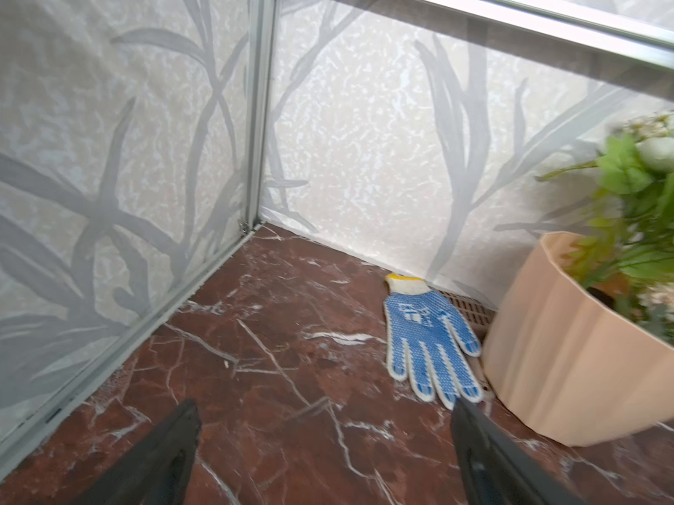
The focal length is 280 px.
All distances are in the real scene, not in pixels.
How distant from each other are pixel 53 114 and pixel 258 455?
33.3 centimetres

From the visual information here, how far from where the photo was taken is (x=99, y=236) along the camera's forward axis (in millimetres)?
296

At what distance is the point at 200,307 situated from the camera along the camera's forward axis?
375 millimetres

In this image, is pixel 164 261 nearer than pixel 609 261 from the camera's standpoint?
No

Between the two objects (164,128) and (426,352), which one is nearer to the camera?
(164,128)

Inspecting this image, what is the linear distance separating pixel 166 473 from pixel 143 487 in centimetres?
1.1

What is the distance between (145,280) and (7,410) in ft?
0.560

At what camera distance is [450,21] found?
0.394 m

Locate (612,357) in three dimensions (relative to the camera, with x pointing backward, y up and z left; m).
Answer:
(-0.270, -0.090, -0.251)

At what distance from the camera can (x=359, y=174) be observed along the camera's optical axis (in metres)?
0.521

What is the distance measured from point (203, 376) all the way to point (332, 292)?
22.0 centimetres

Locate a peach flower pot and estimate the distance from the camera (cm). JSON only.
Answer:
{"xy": [578, 359], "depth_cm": 29.1}

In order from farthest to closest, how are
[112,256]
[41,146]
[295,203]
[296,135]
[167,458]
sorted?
1. [295,203]
2. [296,135]
3. [112,256]
4. [41,146]
5. [167,458]

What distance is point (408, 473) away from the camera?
291 mm

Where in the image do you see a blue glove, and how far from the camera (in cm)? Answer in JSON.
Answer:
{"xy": [429, 345], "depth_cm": 42.3}

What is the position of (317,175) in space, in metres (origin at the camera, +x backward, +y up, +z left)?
(-0.541, 0.139, 0.038)

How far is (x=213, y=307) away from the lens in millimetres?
380

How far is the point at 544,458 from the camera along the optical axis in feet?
1.121

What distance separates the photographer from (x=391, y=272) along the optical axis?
0.546m
